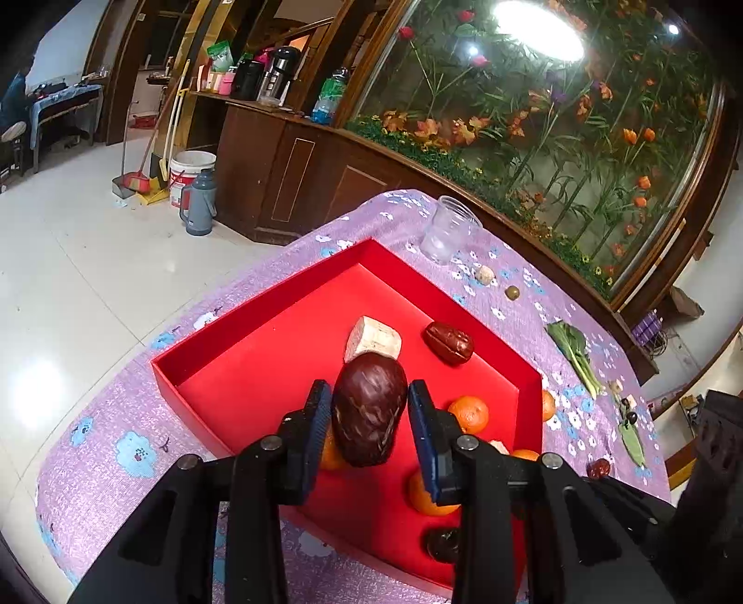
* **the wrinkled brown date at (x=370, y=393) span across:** 2.8 centimetres
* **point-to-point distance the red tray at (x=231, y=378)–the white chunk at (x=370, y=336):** 9.2 centimetres
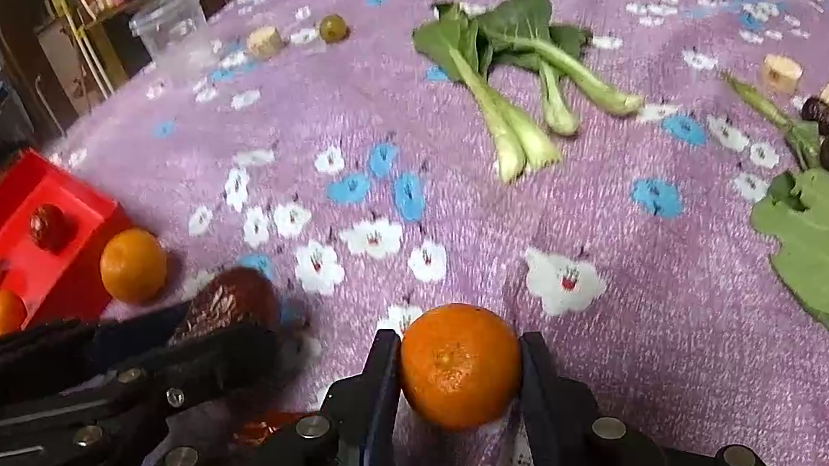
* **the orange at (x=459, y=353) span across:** 3.0 centimetres
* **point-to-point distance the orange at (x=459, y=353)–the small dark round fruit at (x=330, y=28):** 31.1 centimetres
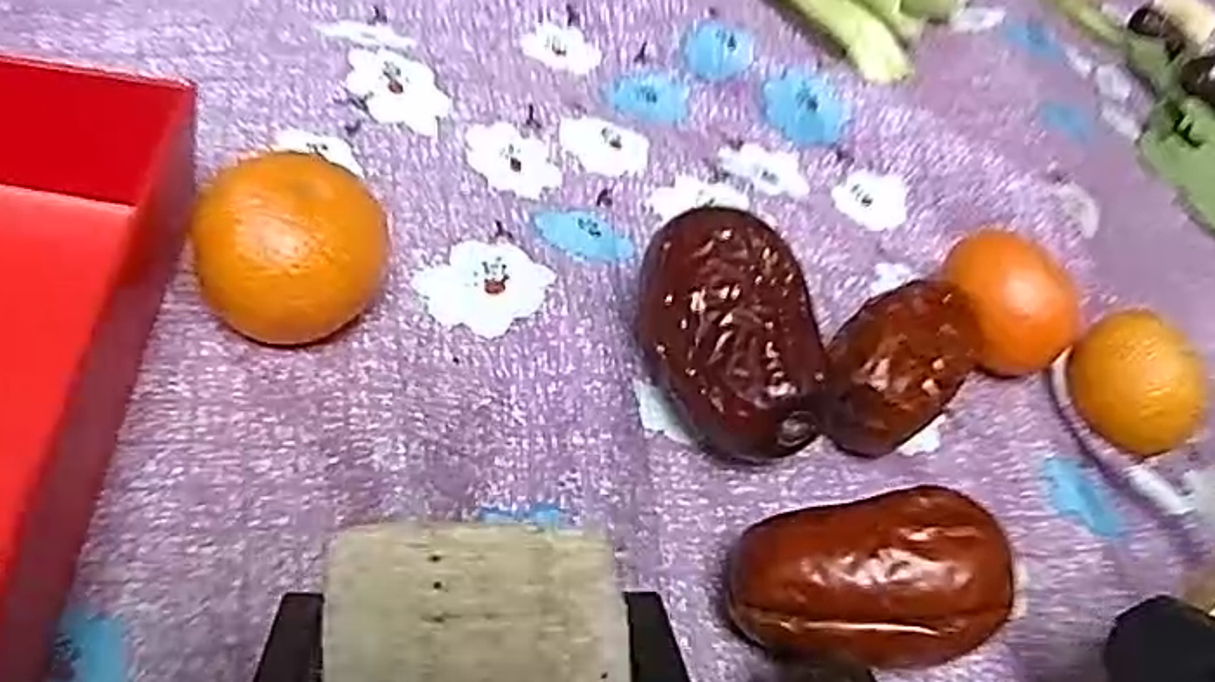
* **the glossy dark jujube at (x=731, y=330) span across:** 3.1 centimetres
